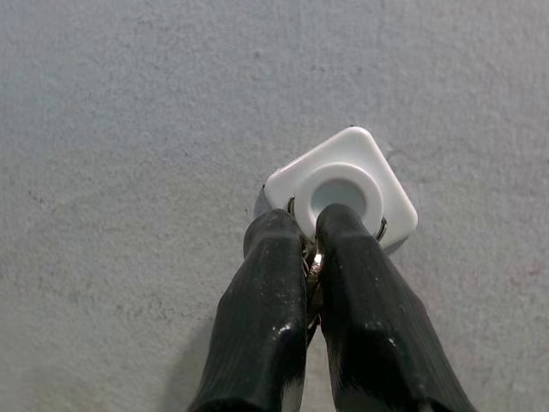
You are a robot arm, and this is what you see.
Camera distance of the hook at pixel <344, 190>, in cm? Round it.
Roughly 11 cm from the viewpoint.

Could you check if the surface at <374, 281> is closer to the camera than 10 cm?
Yes.

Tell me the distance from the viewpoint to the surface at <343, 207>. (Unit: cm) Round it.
The depth is 11 cm.

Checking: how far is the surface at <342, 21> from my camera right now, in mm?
110 mm, roughly.

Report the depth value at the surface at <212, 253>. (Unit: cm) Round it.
It's 13 cm away.

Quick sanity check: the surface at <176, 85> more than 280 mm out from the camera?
No.

